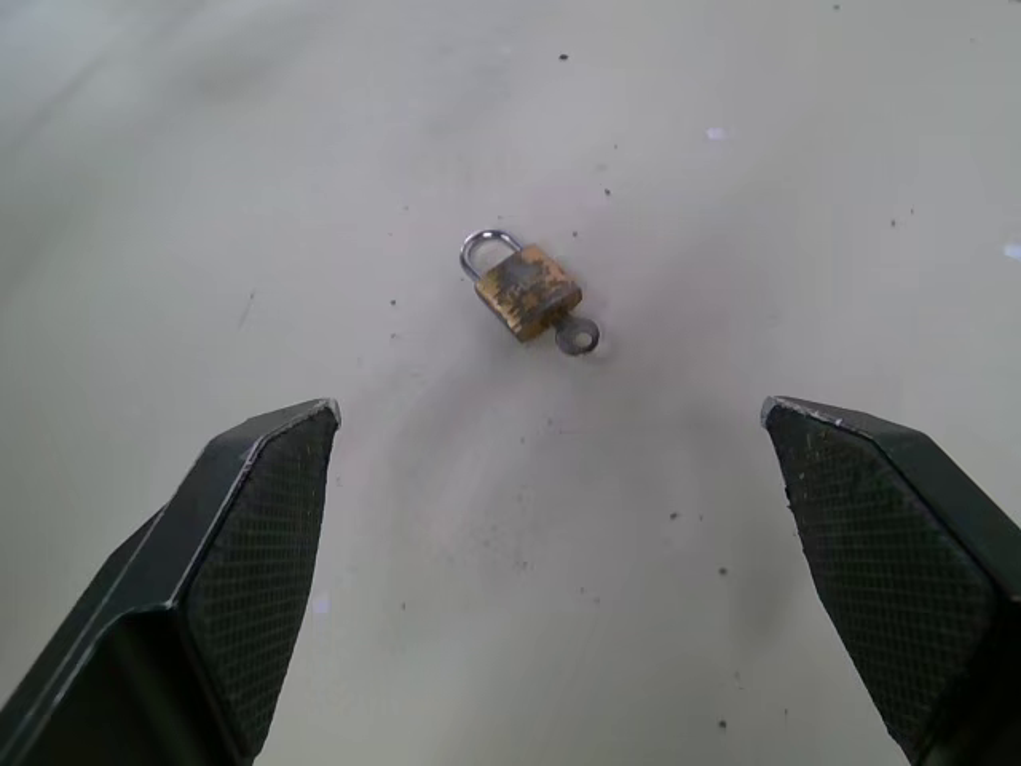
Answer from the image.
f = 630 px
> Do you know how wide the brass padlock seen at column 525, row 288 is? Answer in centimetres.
About 2 centimetres, judging by the image.
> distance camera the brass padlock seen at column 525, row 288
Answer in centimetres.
Its depth is about 18 centimetres.
